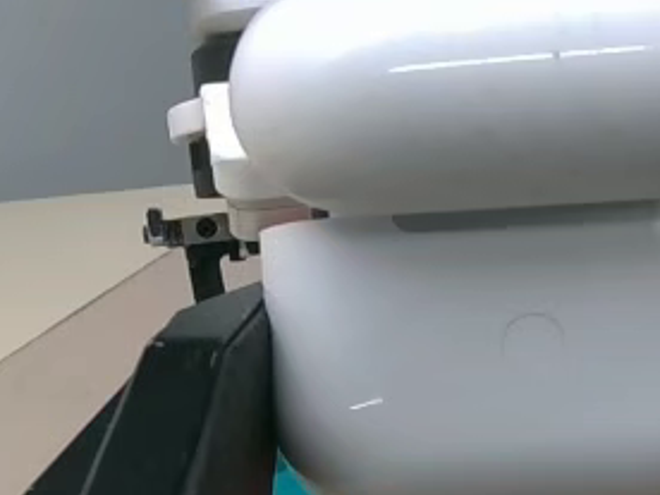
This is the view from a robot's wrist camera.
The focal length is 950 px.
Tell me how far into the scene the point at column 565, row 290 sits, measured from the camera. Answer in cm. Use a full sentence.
Seen from the camera, the point at column 565, row 290 lies at a depth of 8.4 centimeters.
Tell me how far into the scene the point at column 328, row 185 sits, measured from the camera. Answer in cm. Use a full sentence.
Seen from the camera, the point at column 328, row 185 lies at a depth of 8.3 centimeters.
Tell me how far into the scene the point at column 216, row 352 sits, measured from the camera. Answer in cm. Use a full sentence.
Seen from the camera, the point at column 216, row 352 lies at a depth of 8.3 centimeters.
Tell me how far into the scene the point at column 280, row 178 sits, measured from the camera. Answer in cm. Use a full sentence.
Seen from the camera, the point at column 280, row 178 lies at a depth of 8.5 centimeters.
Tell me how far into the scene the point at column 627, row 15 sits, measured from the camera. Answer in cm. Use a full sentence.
Seen from the camera, the point at column 627, row 15 lies at a depth of 7.7 centimeters.
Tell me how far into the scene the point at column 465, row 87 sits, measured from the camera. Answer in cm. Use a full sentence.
Seen from the camera, the point at column 465, row 87 lies at a depth of 7.8 centimeters.
